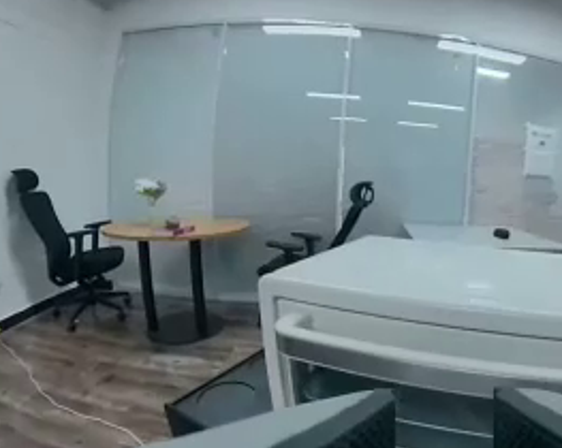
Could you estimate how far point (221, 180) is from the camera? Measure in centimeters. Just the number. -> 291.3
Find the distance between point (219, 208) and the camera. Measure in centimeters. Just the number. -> 294.6
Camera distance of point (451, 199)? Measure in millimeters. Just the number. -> 2424
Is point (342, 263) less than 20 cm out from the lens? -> No.
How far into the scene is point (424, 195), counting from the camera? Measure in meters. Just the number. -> 2.485
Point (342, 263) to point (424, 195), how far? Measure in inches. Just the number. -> 95.1
